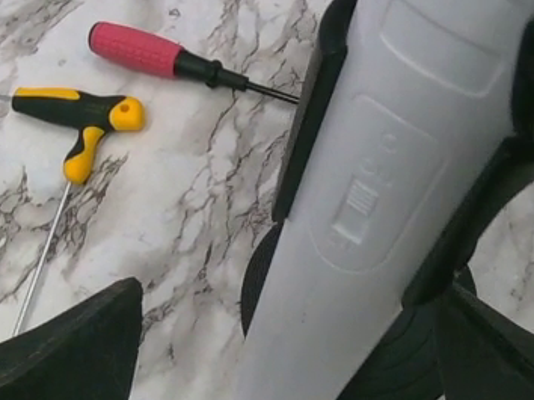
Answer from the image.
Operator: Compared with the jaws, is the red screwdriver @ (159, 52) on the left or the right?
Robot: left
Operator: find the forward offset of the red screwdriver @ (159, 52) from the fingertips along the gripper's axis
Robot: 20.7 centimetres
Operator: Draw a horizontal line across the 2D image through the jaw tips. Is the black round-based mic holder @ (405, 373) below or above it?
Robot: below
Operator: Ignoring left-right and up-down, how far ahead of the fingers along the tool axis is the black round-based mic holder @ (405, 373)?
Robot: 3.6 centimetres
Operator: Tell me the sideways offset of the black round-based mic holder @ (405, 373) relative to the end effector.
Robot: 4.8 centimetres to the right
